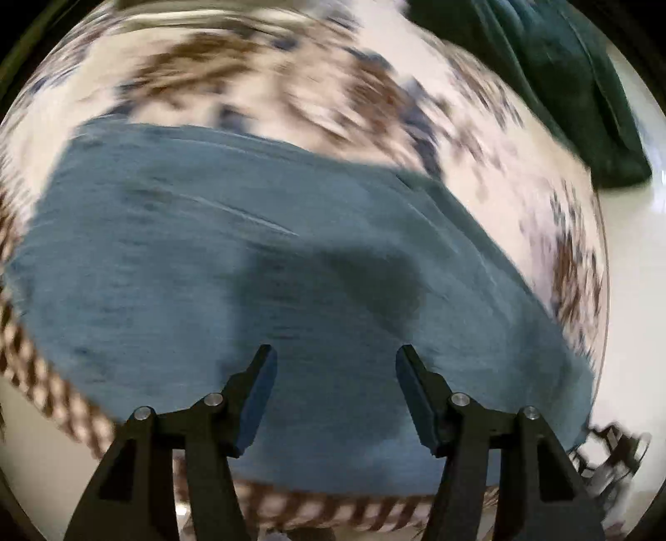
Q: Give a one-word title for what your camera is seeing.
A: Fabric
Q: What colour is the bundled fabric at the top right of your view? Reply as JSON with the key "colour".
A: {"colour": "dark green"}
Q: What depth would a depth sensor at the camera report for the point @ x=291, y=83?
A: 0.185 meters
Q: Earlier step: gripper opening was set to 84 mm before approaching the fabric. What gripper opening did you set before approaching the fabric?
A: 84 mm
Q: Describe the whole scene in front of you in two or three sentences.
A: A blue piece of fabric lies spread over a rounded surface covered with a cream, floral-looking cloth that has a brown checked edge. A dark green piece of fabric sits at the top right, and pale floor shows around the edges. Two black gripper fingers reach in from the bottom of the view.
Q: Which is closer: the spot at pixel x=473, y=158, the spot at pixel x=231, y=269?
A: the spot at pixel x=231, y=269
